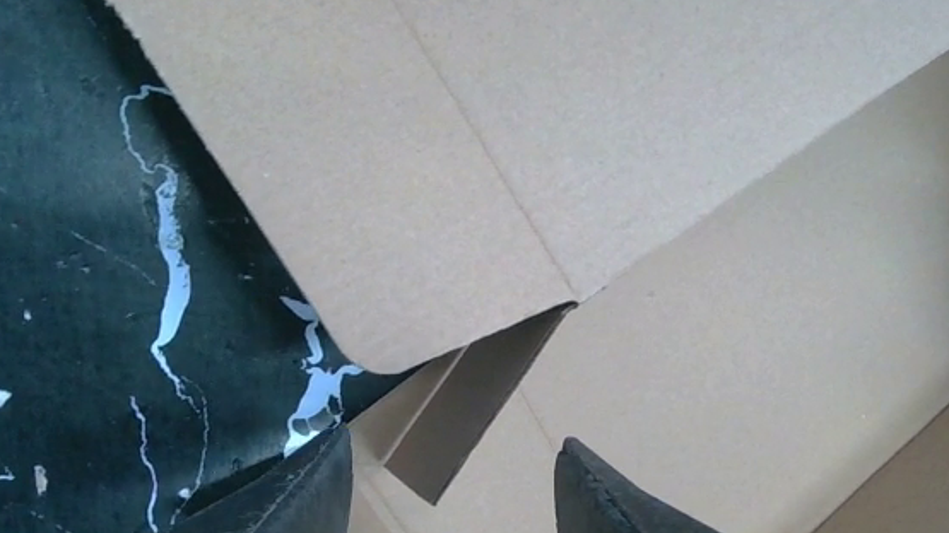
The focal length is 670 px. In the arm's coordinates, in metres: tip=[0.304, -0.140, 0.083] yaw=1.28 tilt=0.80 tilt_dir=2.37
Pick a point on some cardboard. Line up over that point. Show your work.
Cardboard: pixel (460, 137)
Where the gripper would land: (360, 388)
Error right in the image ≈ 0.008 m
Error up in the image ≈ 0.068 m
Image right, in the arm's axes = (cos(yaw), sin(yaw)) = (cos(1.28), sin(1.28)) = (0.287, 0.958)
Image up, in the arm's axes = (-sin(yaw), cos(yaw)) = (-0.958, 0.287)
Move = error right * image right + error up * image up = 0.008 * (0.287, 0.958) + 0.068 * (-0.958, 0.287) = (-0.063, 0.027) m
Goal = tip + move = (0.304, -0.140) + (-0.063, 0.027) = (0.241, -0.113) m
Length of the move = sqrt((-0.063)^2 + 0.027^2) = 0.069 m
Lined up before the move (within 0.02 m)? 0.069 >= 0.02, so no
